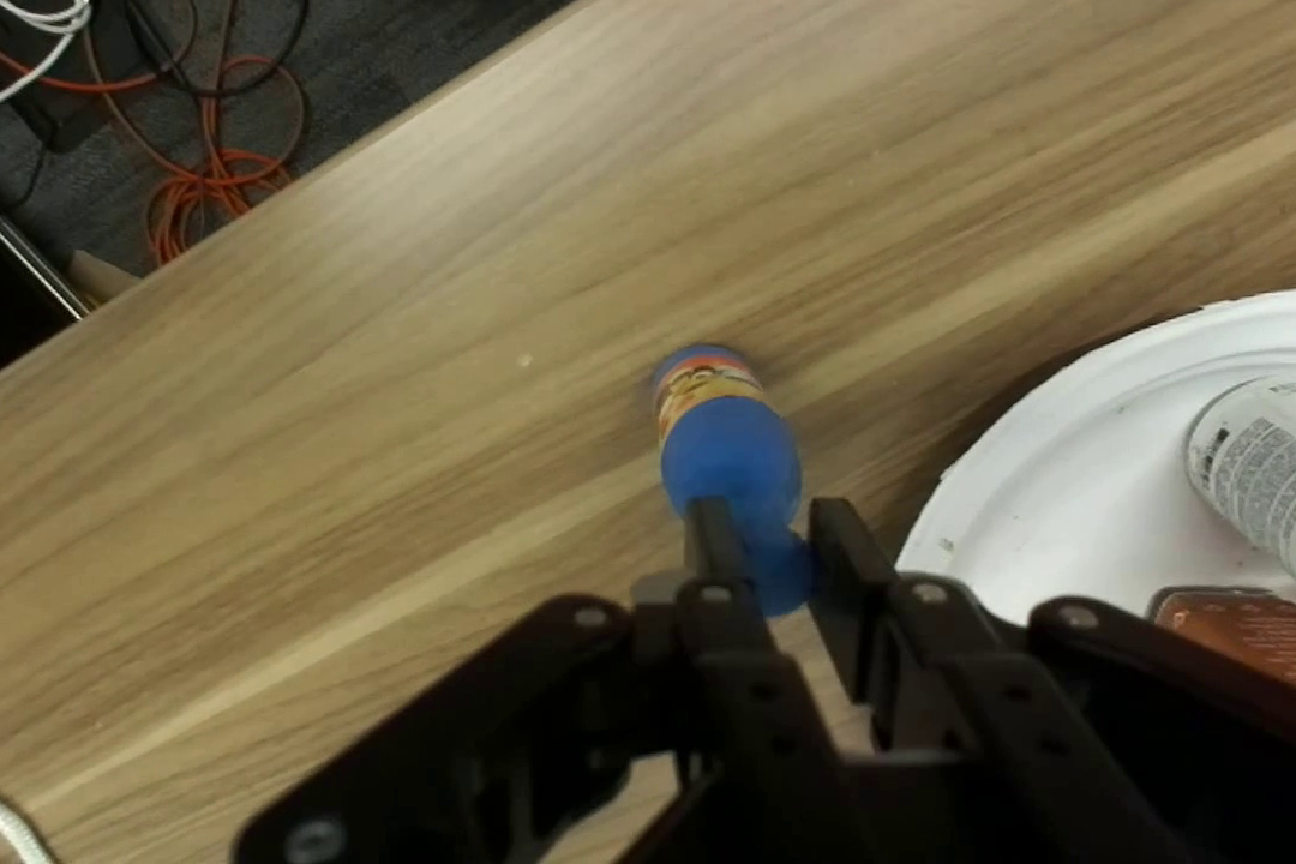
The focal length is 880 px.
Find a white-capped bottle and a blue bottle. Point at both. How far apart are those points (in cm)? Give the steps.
White-capped bottle: at (1284, 433), depth ≈ 23.6 cm
Blue bottle: at (724, 436), depth ≈ 19.5 cm
Gap in the image plane ≈ 15.5 cm
Depth gap = 23.6 - 19.5 = 4.1 cm
Straight-line distance = sqrt(gap in the image plane^2 + depth gap^2) = sqrt(15.5^2 + 4.1^2) = 16.0 cm
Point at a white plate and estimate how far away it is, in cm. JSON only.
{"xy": [1066, 511], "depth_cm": 27.8}
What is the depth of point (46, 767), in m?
0.315
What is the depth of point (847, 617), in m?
0.139
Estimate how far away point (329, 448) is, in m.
0.271
